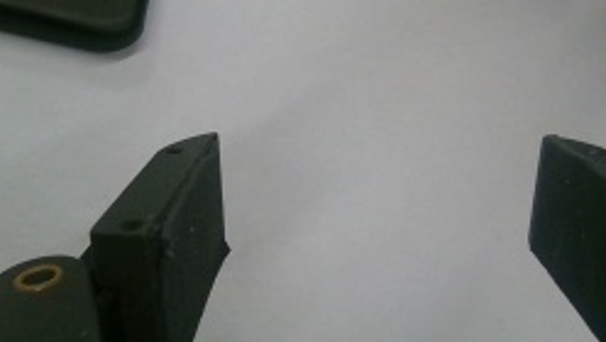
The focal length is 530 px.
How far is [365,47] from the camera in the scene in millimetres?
205

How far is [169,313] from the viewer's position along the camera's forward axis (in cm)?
7.4

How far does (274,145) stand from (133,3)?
0.203 ft

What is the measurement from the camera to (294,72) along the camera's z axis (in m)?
0.189

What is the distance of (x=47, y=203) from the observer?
0.469 feet

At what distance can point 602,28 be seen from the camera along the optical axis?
0.272 metres

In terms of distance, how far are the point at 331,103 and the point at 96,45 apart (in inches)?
3.09

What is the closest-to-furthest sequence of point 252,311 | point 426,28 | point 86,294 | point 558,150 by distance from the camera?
1. point 86,294
2. point 558,150
3. point 252,311
4. point 426,28

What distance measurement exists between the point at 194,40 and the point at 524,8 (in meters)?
0.167

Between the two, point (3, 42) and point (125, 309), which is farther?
point (3, 42)

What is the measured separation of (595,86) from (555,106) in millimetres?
34

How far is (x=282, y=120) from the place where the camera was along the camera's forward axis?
17.9cm

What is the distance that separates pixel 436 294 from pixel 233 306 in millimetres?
68

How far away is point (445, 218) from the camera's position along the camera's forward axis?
0.187 m

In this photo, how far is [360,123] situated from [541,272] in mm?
87

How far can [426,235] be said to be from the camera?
18.1cm

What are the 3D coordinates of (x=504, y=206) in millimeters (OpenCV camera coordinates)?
(77, 14, 199)

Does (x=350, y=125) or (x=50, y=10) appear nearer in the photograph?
(x=50, y=10)

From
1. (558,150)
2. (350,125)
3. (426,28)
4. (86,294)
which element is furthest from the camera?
(426,28)

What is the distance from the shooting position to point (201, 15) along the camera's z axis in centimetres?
18.4

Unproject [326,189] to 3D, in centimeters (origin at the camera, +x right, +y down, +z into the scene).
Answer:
(0.8, 0.6, 17.4)

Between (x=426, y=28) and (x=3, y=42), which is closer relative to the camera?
(x=3, y=42)

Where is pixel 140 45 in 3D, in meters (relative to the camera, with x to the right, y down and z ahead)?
(-0.052, -0.040, 0.171)
